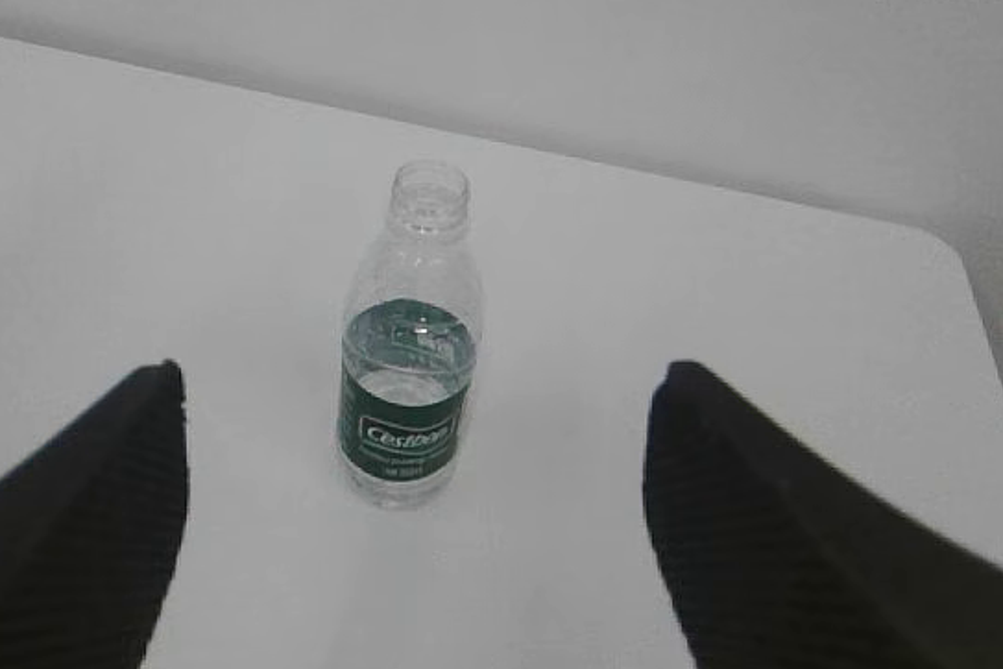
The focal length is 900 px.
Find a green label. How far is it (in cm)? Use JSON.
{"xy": [394, 442], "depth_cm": 39.3}
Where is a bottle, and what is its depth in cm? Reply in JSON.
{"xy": [414, 300], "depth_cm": 35.8}
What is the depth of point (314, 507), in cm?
43.3
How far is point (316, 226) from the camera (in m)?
0.596
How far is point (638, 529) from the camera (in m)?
0.430
